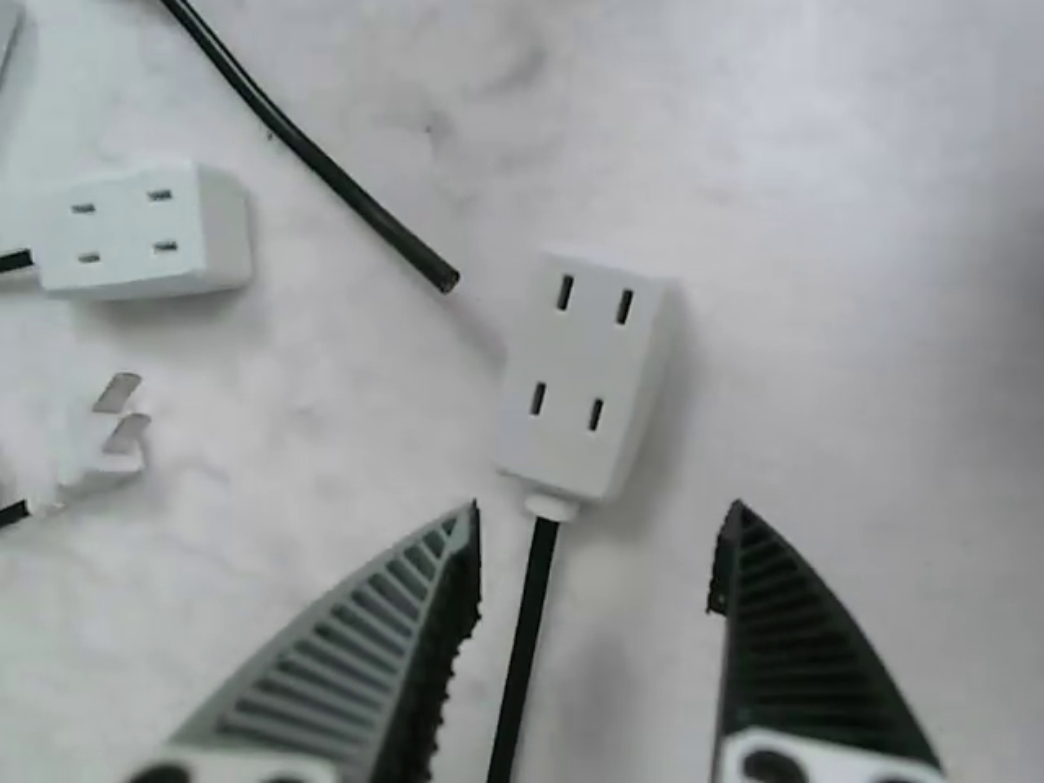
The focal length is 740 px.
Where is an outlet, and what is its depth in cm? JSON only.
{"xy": [586, 392], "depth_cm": 14.3}
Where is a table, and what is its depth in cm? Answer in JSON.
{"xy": [863, 196], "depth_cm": 13.1}
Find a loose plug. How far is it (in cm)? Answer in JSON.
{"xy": [101, 437], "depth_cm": 16.9}
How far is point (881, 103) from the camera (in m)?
0.129
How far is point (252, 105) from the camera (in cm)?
15.5
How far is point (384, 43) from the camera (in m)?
0.149
